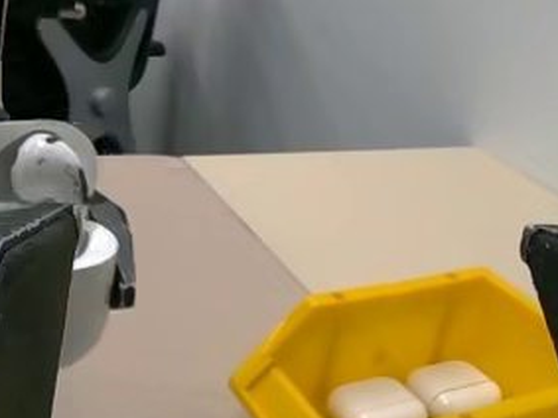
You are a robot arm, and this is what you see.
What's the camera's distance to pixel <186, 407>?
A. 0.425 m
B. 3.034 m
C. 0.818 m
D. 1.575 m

A. 0.425 m

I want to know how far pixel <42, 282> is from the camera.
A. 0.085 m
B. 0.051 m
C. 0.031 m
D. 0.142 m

A. 0.085 m

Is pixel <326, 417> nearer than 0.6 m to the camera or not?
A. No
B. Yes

B. Yes

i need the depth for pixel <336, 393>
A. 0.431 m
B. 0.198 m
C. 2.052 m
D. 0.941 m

A. 0.431 m

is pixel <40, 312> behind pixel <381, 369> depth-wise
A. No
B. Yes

A. No

